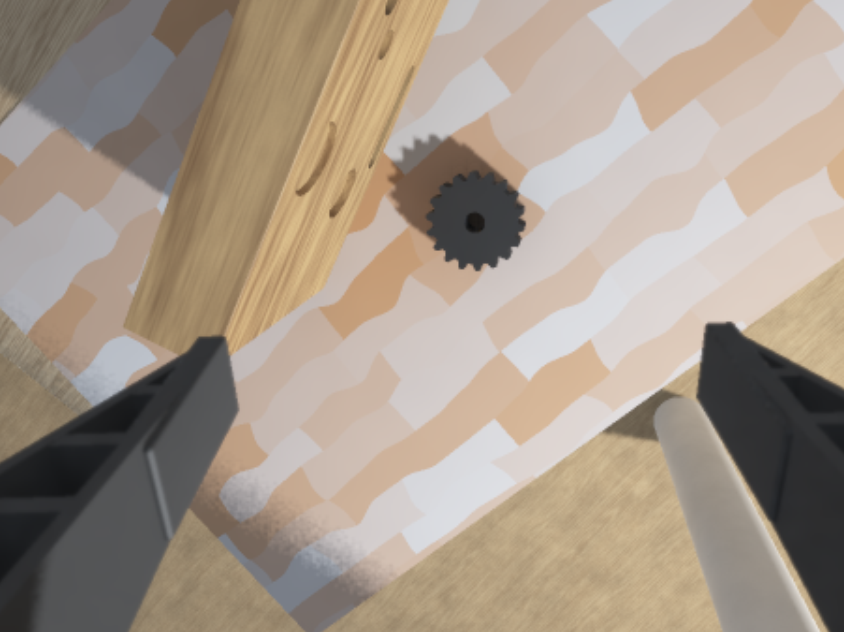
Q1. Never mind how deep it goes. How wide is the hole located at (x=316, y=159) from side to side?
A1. Approx. 3.4cm

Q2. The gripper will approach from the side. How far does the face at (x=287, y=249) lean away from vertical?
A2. Approx. 0°

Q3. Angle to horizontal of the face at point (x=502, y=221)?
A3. Approx. 0°

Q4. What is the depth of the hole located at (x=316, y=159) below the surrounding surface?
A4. Approx. 0.3cm

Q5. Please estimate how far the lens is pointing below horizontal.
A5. Approx. 70°

